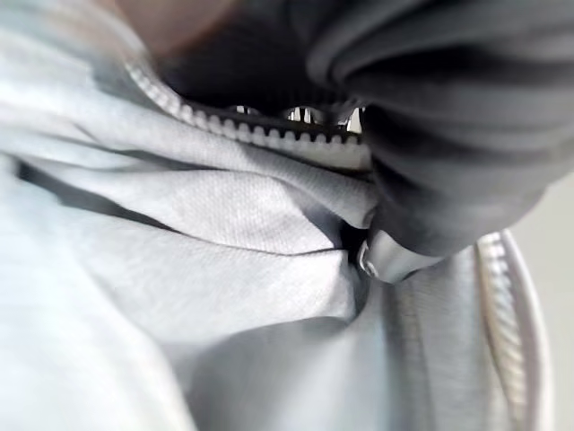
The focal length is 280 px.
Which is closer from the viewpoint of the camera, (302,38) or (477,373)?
(302,38)

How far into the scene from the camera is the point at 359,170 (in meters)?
0.096

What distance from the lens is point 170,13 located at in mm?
73

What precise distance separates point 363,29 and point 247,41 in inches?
1.48

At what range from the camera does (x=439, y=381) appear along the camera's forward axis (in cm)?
12.6

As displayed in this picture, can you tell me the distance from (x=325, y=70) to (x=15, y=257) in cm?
14.2

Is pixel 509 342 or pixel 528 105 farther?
pixel 509 342

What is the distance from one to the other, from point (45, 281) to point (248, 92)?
0.378 feet

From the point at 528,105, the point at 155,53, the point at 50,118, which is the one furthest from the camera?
the point at 50,118

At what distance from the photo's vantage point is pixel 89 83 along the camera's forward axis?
114 millimetres

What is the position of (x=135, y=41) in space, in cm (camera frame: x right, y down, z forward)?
(-5.5, -6.7, 9.9)

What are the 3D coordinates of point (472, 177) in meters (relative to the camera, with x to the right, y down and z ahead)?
(0.043, -0.013, 0.068)

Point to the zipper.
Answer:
(269, 135)

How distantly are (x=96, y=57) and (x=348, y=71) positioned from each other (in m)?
0.110

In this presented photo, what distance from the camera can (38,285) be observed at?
118 millimetres

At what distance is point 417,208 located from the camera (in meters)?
0.085

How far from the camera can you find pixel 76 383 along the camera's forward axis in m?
0.111

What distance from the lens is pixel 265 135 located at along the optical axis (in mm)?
100
